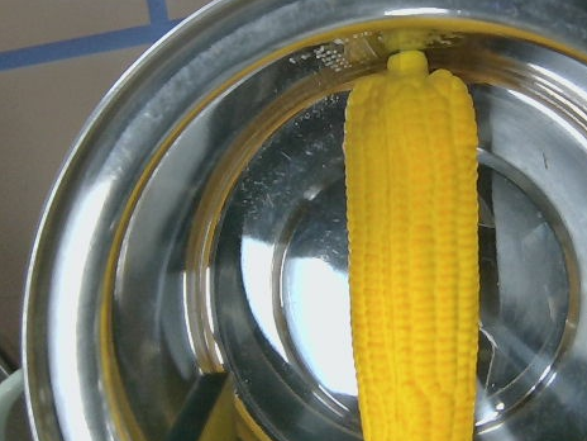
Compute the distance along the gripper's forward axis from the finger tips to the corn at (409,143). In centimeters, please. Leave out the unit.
5.1
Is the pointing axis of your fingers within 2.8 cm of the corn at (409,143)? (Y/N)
N
